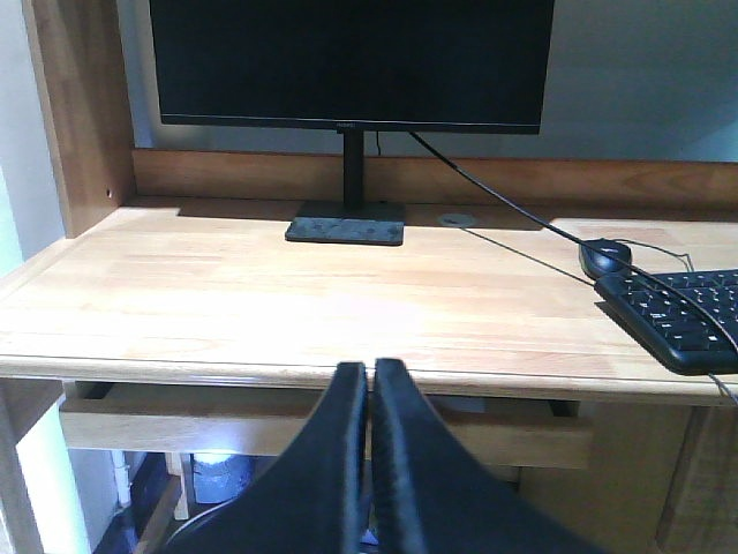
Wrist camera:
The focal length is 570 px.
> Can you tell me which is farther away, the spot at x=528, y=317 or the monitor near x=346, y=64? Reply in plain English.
Measured from the camera, the farther of the spot at x=528, y=317 and the monitor near x=346, y=64 is the monitor near x=346, y=64.
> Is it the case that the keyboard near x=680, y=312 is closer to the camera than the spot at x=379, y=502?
No.
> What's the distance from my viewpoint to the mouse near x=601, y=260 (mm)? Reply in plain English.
The distance between the lens and the mouse near x=601, y=260 is 728 millimetres.
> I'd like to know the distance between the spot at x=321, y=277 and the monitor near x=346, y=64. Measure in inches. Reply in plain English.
A straight line from the spot at x=321, y=277 to the monitor near x=346, y=64 would be 12.0 inches long.
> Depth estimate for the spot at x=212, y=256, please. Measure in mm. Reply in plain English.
The spot at x=212, y=256 sits 764 millimetres from the camera.
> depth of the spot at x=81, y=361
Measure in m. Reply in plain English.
The spot at x=81, y=361 sits 0.537 metres from the camera.
